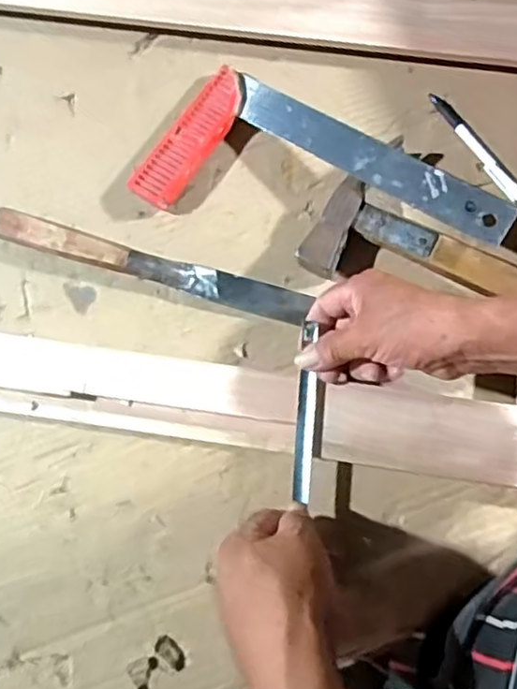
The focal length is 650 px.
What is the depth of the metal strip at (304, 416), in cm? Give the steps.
Edges: (311, 323), (301, 507)
True span ≈ 14.2 cm
Apparent span = √((311 − 301)² + (507 − 323)²) = 184 px
Distance = focal length × true span / apparent span = 650 × 14.2 / 184 = 50.2 cm
